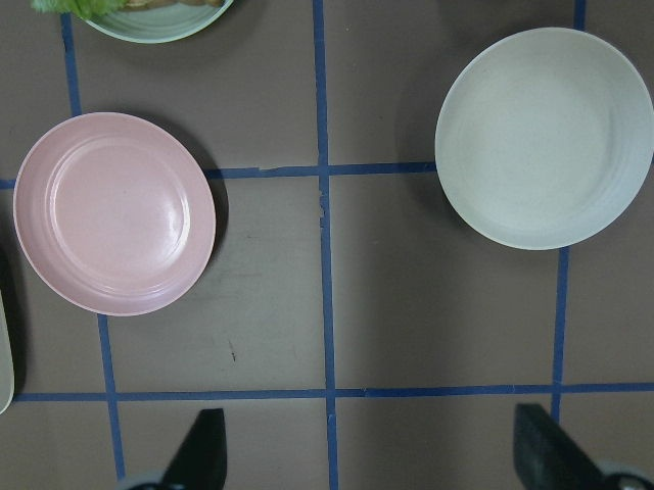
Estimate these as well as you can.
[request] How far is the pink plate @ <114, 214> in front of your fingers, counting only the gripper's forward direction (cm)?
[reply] 33.9
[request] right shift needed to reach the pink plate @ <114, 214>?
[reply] Nope.
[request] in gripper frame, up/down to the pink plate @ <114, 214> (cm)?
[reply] 5.5 up
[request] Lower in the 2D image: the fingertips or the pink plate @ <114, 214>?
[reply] The fingertips.
